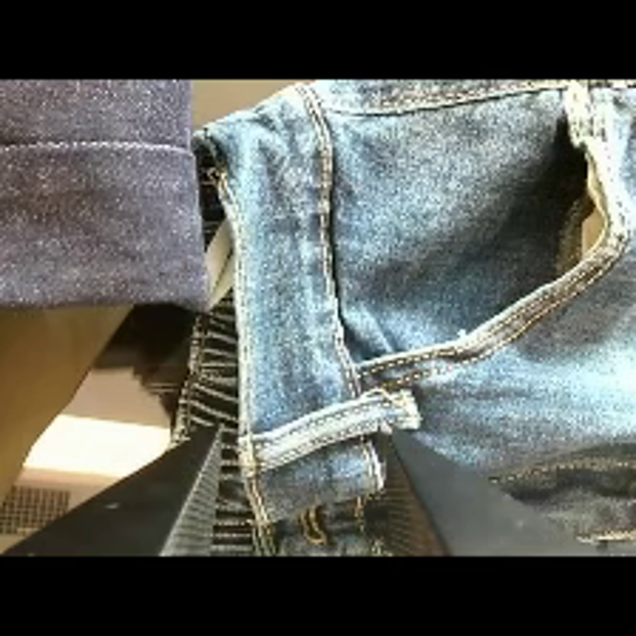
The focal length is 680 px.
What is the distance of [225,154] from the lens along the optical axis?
0.22 meters

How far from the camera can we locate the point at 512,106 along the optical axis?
238mm

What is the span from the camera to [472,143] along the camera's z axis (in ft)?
0.78

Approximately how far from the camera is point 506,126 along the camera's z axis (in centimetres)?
23.8

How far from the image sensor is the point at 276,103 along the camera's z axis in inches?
8.85

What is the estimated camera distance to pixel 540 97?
23.9 centimetres

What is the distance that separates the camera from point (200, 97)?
0.23 meters
